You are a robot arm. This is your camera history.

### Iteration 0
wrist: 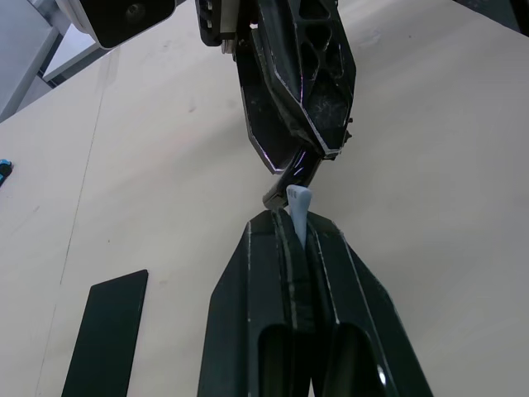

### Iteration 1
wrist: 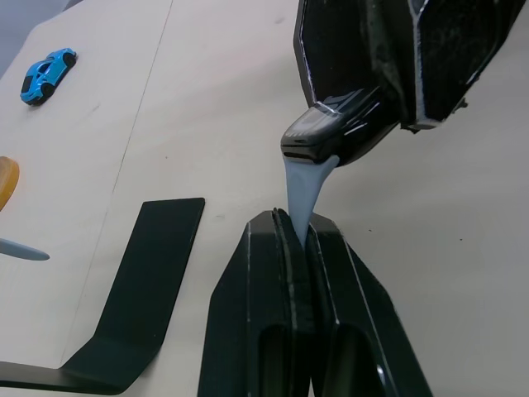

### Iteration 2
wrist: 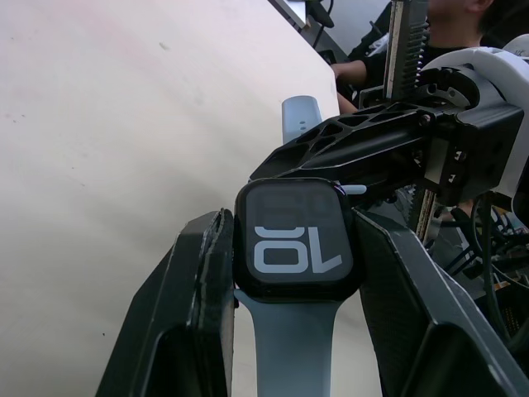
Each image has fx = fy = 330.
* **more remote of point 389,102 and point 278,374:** point 389,102
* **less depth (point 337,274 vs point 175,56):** point 337,274
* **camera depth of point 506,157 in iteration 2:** 13.0 cm
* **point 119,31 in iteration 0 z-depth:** 13.3 cm
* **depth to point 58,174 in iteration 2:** 15.2 cm
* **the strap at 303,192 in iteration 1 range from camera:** 7.4 cm
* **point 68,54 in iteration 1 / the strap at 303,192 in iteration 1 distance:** 51.5 cm
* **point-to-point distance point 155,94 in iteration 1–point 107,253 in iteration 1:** 16.9 cm
